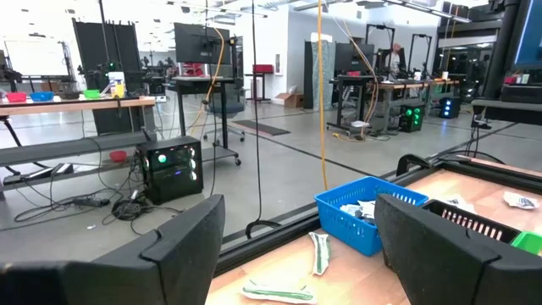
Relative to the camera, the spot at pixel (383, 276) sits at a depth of 0.332 metres.
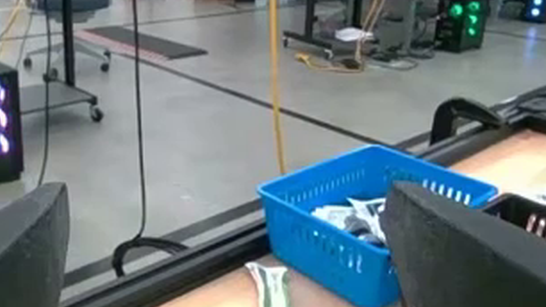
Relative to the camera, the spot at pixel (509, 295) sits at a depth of 0.080 metres.
